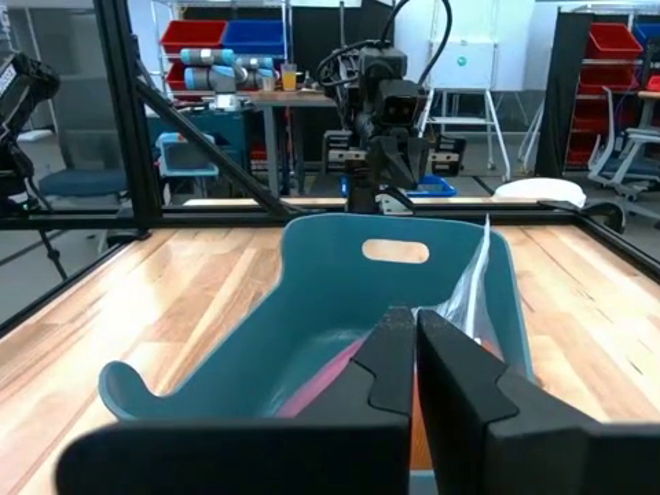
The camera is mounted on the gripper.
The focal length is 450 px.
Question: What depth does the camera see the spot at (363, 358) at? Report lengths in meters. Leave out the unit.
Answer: 0.077

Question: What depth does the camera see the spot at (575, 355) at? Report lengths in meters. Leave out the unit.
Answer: 0.385

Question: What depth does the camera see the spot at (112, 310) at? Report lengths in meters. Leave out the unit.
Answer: 0.507

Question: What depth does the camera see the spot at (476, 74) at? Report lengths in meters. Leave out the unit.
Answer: 4.242

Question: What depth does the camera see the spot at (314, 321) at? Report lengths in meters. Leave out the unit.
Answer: 0.414

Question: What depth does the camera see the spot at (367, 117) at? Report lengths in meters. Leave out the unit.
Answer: 0.581

